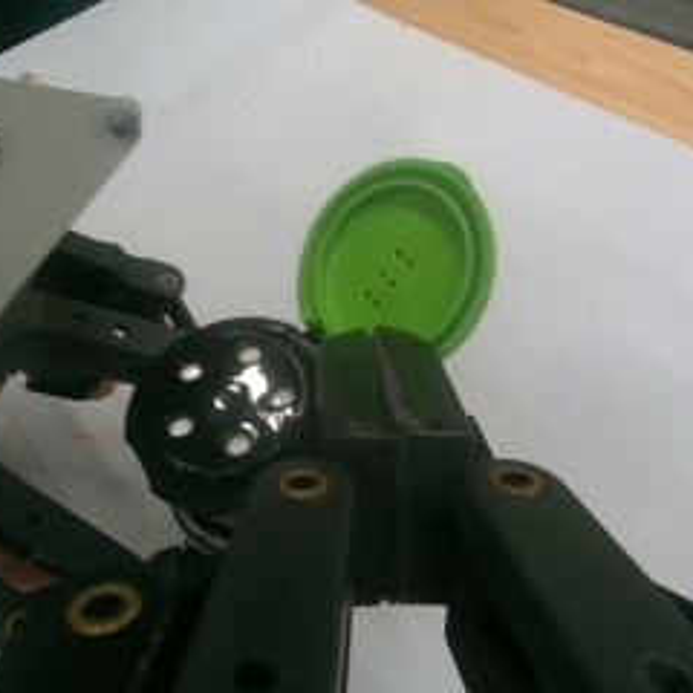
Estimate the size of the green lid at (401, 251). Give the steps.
Real size ≈ 3.6 cm
Opposite edges: (311, 233), (495, 270)
Size in the image = sqrt((495 - 311)^2 + (270 - 233)^2) = 188 px
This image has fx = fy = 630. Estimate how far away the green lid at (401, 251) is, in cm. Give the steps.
Distance from the camera = focal length * real size / size in the image = 630 * 3.6 / 188 = 12.1 cm
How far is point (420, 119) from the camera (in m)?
0.315
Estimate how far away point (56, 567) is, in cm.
10.5
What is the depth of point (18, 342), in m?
0.128
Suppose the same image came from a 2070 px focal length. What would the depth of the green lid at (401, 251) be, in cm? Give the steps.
Distance from the camera = focal length * real size / size in the image = 2070 * 3.6 / 188 = 39.6 cm
